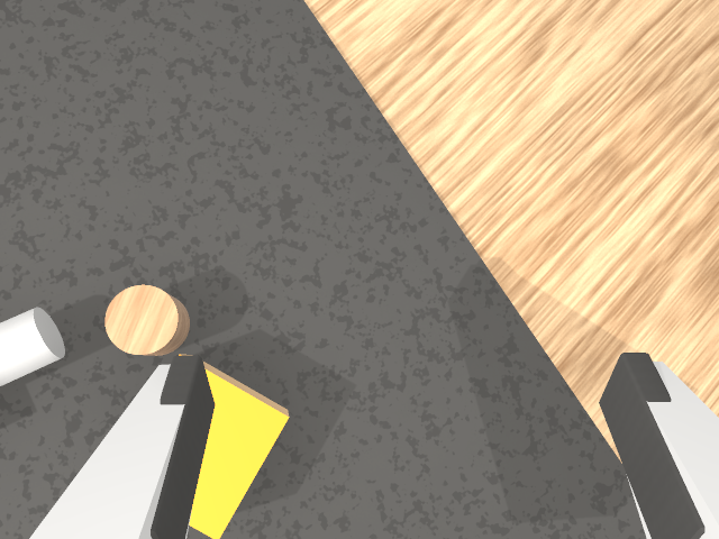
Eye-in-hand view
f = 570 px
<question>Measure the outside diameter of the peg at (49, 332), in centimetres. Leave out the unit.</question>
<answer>1.9</answer>
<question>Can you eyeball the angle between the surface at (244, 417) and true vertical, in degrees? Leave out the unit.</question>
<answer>90</answer>
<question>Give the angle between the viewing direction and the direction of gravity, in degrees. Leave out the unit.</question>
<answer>12</answer>
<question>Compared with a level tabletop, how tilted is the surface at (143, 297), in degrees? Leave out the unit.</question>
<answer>0</answer>
